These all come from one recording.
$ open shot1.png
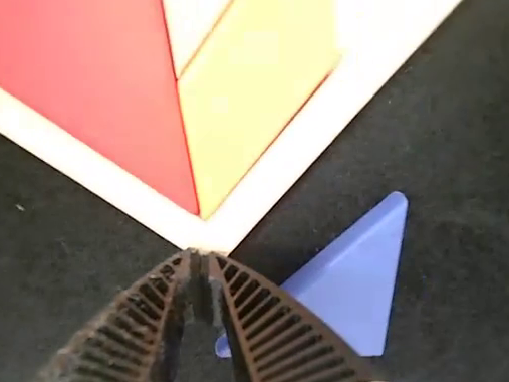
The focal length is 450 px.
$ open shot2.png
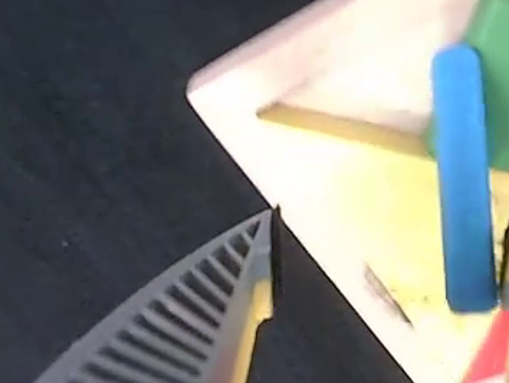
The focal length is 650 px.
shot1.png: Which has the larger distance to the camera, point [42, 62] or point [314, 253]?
Point [314, 253]
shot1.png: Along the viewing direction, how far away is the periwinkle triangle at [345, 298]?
127 millimeters
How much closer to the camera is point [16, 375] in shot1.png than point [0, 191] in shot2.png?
20 millimeters
